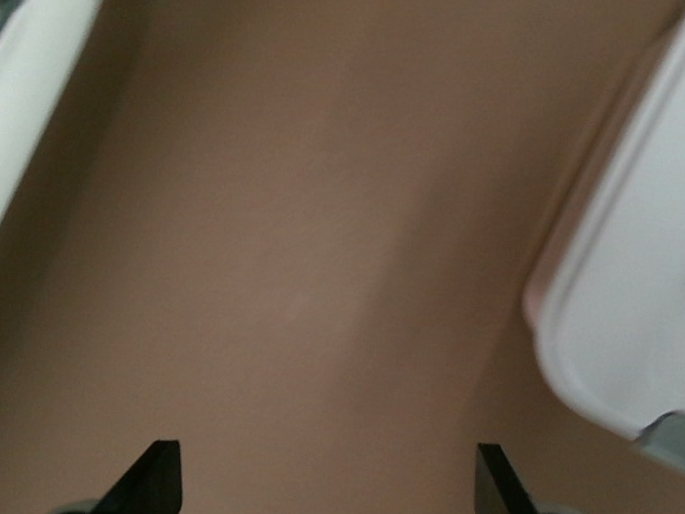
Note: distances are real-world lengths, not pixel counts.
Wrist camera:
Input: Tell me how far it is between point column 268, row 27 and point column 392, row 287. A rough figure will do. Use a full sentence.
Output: The segment joining point column 268, row 27 and point column 392, row 287 has a length of 25cm.
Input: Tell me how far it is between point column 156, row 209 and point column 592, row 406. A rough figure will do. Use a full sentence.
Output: The segment joining point column 156, row 209 and point column 592, row 406 has a length of 38cm.
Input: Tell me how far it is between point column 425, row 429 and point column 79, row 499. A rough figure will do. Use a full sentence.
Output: The segment joining point column 425, row 429 and point column 79, row 499 has a length of 33cm.
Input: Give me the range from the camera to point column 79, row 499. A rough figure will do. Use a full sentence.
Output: Looking through the camera, point column 79, row 499 is about 47cm away.
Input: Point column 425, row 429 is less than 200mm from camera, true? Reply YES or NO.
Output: NO
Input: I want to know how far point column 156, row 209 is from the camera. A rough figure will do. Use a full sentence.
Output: In camera coordinates, point column 156, row 209 has a depth of 45cm.
